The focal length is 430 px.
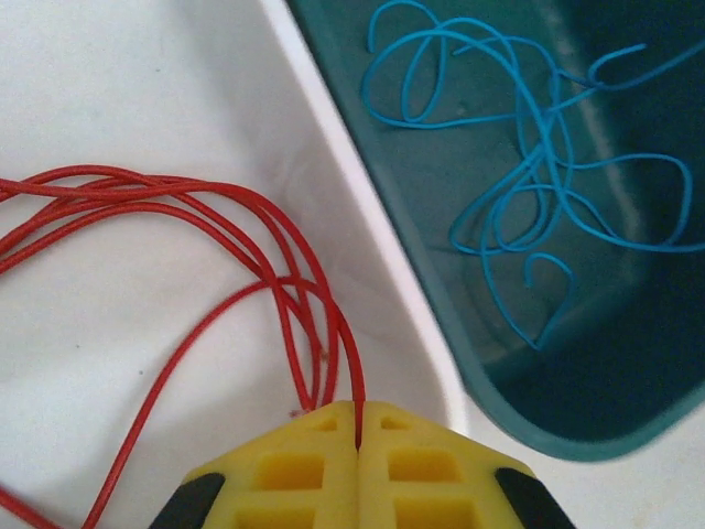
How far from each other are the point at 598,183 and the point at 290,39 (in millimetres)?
168

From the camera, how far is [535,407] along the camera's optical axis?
148 mm

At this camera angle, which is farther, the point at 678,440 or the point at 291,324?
the point at 678,440

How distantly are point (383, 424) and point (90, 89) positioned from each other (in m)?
0.143

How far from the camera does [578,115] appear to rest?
20.4cm

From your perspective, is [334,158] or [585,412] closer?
[334,158]

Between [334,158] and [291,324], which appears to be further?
[291,324]

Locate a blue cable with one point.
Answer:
[545,149]

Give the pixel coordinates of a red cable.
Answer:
(144, 185)

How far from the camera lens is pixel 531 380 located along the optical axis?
0.171m

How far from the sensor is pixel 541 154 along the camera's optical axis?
0.637 feet

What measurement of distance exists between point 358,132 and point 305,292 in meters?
0.068

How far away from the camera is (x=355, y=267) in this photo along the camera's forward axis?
119mm

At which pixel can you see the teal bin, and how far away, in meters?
[617, 365], 0.159 meters

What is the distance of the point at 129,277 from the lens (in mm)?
142

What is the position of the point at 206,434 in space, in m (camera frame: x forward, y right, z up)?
(0.145, -0.049, -0.057)

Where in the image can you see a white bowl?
(375, 244)

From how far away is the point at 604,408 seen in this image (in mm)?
138

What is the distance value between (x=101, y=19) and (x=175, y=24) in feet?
0.078

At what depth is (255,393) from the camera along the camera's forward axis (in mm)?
150

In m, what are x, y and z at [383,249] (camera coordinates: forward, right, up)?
(0.103, 0.007, 0.003)
